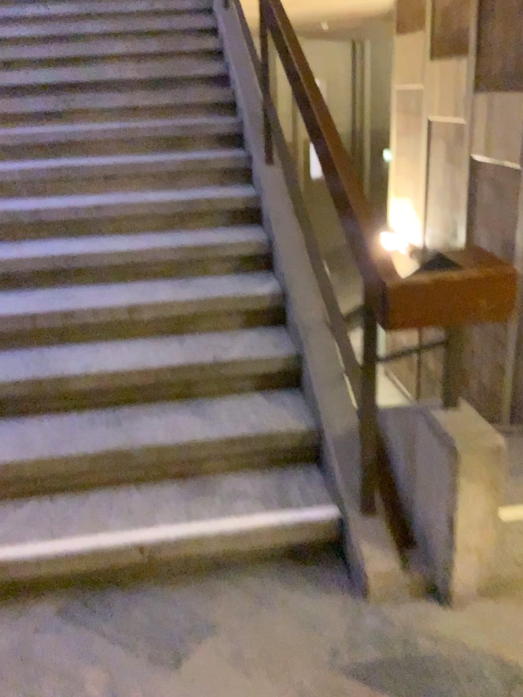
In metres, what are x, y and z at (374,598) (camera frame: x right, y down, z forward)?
(0.32, 0.71, 1.96)

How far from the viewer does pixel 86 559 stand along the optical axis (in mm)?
2054

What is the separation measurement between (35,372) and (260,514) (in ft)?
3.26

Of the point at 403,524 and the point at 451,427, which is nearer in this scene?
the point at 451,427

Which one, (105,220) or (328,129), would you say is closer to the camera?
(328,129)

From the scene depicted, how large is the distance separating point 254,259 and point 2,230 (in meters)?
1.20

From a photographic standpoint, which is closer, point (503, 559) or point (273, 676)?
point (273, 676)

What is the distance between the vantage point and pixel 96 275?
2.97 m

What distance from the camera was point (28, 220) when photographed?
328 centimetres

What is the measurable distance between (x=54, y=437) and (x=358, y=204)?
130cm

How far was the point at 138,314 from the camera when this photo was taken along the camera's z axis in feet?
9.22

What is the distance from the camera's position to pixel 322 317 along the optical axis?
2417 mm

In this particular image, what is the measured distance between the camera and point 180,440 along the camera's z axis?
2.35 meters

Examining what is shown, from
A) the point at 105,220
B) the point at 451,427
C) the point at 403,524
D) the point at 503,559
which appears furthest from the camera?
the point at 105,220

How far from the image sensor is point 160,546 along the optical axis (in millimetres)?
2103

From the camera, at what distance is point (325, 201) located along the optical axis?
2.32 metres

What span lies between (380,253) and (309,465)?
0.90 m

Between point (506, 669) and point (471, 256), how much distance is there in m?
1.04

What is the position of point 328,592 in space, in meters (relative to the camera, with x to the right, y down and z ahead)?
(0.20, 0.71, 2.03)

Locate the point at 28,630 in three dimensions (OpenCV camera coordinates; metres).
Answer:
(-0.64, 0.78, 1.92)

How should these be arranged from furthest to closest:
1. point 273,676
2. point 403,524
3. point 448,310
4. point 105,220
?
point 105,220 > point 403,524 > point 273,676 > point 448,310

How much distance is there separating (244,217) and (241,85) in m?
1.06

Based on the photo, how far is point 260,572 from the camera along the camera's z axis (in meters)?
2.13
